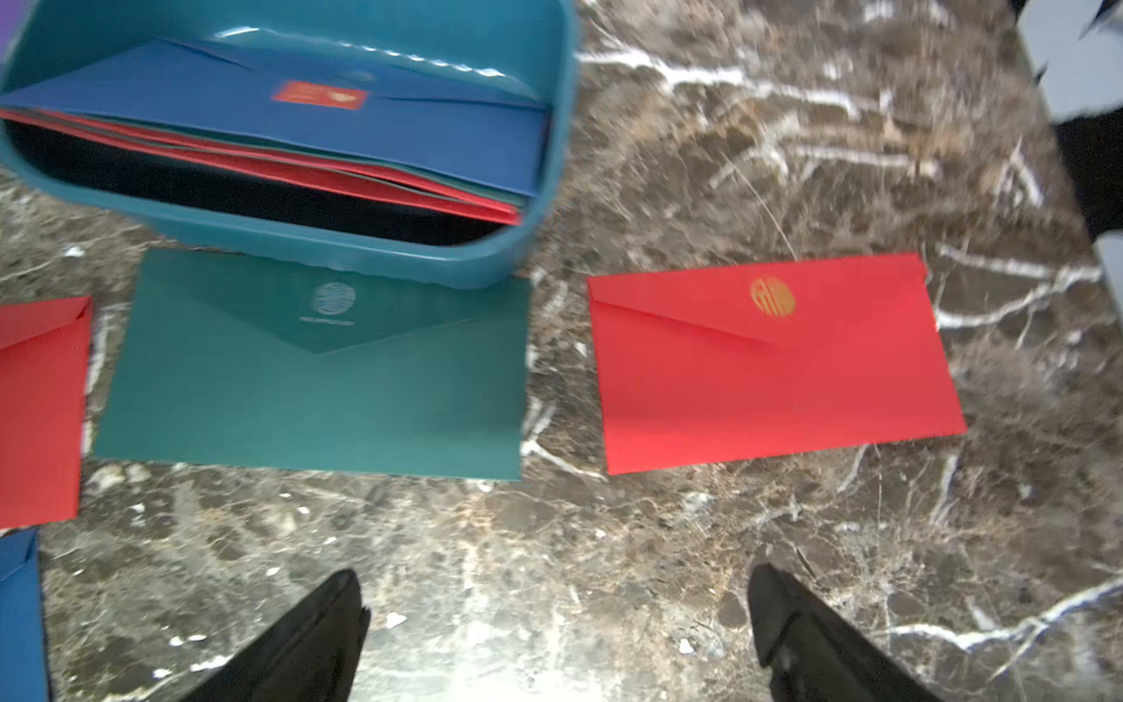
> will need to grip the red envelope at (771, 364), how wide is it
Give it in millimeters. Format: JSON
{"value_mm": 110}
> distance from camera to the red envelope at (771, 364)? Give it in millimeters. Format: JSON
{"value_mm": 239}
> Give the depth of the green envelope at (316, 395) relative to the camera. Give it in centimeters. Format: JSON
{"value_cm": 21.7}
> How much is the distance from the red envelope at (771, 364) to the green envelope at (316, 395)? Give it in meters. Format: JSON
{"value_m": 0.264}
